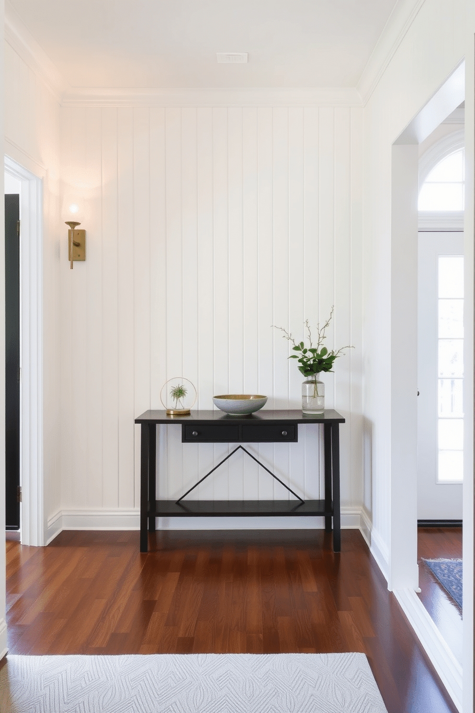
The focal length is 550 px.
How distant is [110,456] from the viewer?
3691mm

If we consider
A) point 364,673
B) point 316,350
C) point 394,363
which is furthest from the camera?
point 316,350

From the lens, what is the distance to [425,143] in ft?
12.1

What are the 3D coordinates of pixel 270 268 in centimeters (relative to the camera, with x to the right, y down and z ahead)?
(22, -59, 365)

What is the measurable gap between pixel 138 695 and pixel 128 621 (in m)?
0.52

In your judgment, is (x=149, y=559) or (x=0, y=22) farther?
(x=149, y=559)

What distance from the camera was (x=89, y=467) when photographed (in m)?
3.70

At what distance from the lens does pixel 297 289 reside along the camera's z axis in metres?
3.65

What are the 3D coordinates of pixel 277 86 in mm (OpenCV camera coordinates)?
(256, -1744, 3555)

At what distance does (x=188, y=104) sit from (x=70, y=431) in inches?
90.9

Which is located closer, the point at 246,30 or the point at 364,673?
the point at 364,673

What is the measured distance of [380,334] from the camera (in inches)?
123

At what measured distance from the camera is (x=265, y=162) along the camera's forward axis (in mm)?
3637

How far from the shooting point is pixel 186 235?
3.64m

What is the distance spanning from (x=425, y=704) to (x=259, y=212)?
9.26 ft

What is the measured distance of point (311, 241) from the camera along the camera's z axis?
3.65m

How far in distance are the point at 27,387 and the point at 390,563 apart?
2322 mm

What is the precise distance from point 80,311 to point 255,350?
1199 mm

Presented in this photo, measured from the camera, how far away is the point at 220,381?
367cm

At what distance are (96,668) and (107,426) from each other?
1762mm

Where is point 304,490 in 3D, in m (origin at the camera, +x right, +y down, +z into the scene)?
(0.45, 0.90, 3.69)

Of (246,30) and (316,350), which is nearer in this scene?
(246,30)

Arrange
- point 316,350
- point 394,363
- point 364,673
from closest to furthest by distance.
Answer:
point 364,673 → point 394,363 → point 316,350
